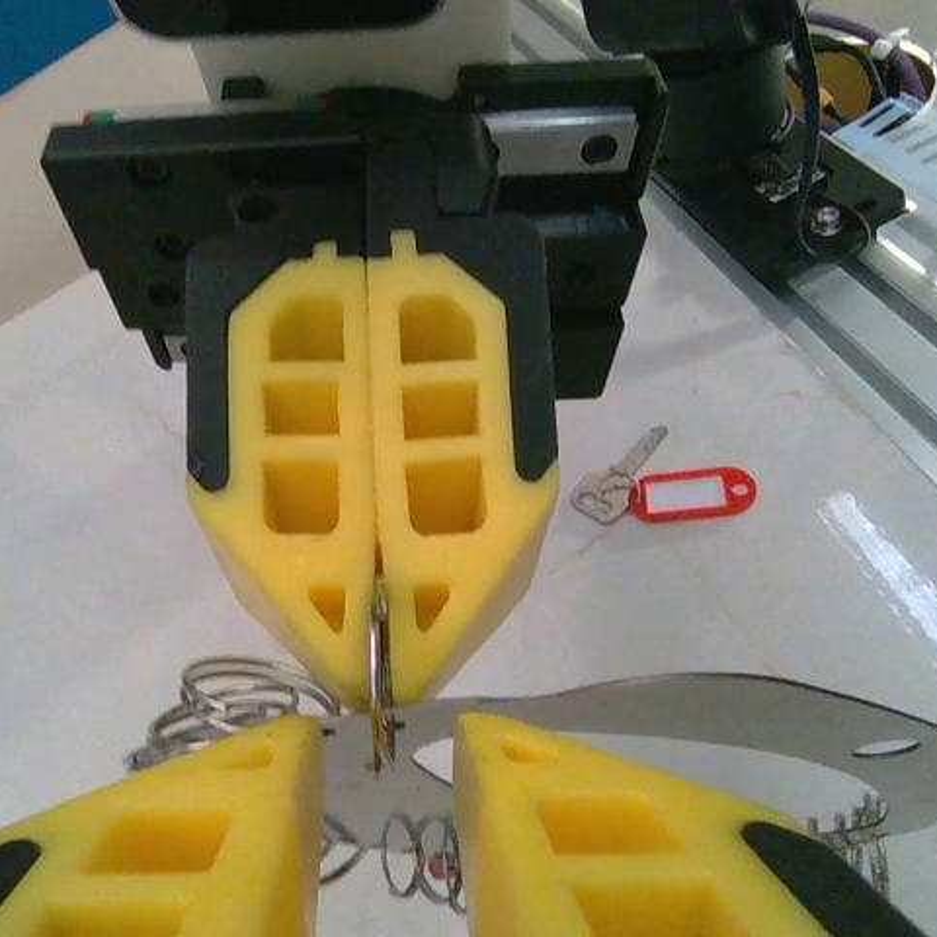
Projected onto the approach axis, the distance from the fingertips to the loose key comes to 22.7cm.
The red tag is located 25.3cm from the end effector's fingertips.
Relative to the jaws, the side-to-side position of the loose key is 9.8cm right.
